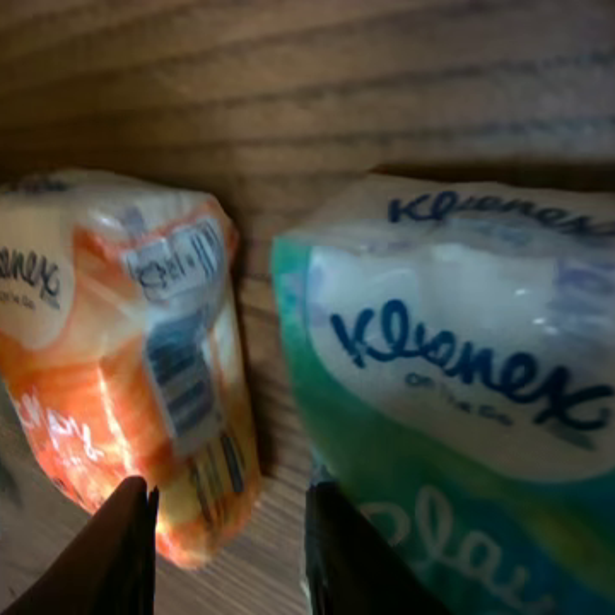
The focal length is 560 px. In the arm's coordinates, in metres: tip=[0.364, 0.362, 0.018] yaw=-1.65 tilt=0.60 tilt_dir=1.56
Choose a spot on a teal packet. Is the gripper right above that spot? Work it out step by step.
Teal packet: pixel (542, 333)
Where the gripper would land: (314, 431)
Offset right in the picture ≈ 0.037 m
Offset up in the picture ≈ 0.045 m
Picture right, in the arm's axes = (cos(yaw), sin(yaw)) = (cos(-1.65), sin(-1.65)) = (-0.079, -0.997)
Picture up, in the arm's axes = (-sin(yaw), cos(yaw)) = (0.997, -0.079)
Move = offset right · picture right + offset up · picture up = 0.037 · (-0.079, -0.997) + 0.045 · (0.997, -0.079) = (0.042, -0.040) m
Goal = tip + move = (0.364, 0.362) + (0.042, -0.040) = (0.406, 0.322) m
Distance to move = √(0.042² + (-0.040)²) = 0.058 m
Lined up (within 0.02 m)? 0.058 ≥ 0.02, so no
